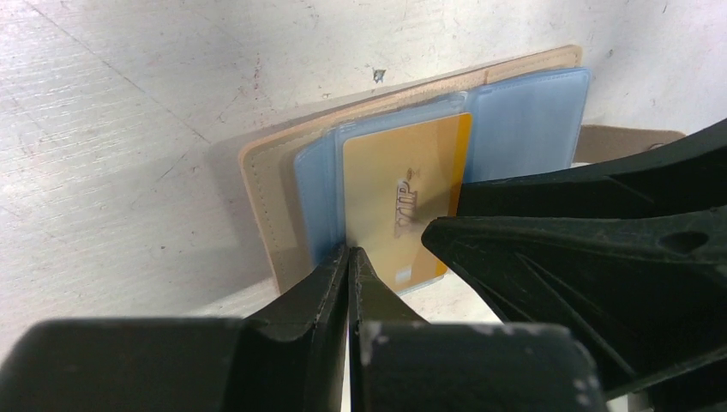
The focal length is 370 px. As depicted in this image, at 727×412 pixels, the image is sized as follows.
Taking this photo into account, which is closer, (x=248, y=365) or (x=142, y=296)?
(x=248, y=365)

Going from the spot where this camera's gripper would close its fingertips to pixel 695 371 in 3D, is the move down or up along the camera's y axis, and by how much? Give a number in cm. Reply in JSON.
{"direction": "down", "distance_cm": 3.1}

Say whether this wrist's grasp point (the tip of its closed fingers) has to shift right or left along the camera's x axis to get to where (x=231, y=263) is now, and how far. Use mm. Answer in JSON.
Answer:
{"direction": "left", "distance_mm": 43}

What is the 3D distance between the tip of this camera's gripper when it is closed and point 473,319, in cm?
13.7

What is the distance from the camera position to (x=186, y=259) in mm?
128

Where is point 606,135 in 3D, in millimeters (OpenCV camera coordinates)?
(132, -41, 198)

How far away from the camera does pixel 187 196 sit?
11.8 cm

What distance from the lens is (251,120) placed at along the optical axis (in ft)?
0.380

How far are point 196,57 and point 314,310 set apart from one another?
75 mm

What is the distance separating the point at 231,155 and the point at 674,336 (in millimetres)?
137

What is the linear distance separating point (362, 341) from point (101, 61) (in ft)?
0.329

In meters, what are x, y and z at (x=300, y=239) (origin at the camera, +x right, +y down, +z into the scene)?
(-0.023, 0.011, 0.139)

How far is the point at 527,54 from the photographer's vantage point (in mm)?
157

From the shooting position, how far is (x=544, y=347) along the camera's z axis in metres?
0.031

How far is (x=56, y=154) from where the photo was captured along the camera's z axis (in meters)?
0.096

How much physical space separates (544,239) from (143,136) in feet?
0.402

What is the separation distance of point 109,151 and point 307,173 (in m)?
0.057

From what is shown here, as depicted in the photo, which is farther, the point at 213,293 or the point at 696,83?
the point at 696,83

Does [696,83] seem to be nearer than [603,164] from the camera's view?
No

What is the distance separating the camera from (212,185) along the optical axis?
0.120 meters

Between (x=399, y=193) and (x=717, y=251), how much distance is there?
9.4 centimetres

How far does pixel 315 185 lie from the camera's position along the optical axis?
5.08 inches

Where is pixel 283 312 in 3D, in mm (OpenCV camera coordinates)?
(-17, 22, 81)

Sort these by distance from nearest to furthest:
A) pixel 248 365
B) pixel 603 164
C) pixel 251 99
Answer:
pixel 248 365
pixel 251 99
pixel 603 164

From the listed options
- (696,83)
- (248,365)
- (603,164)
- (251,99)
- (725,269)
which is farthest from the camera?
(696,83)

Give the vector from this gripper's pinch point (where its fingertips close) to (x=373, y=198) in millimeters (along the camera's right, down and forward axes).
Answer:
(10, -22, -6)

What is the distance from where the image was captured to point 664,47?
7.88 inches
